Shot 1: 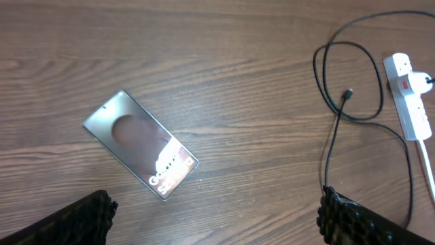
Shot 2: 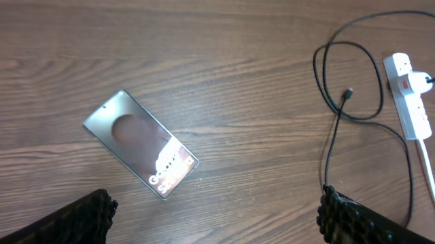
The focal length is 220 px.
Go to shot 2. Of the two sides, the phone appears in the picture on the left.
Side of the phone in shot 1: left.
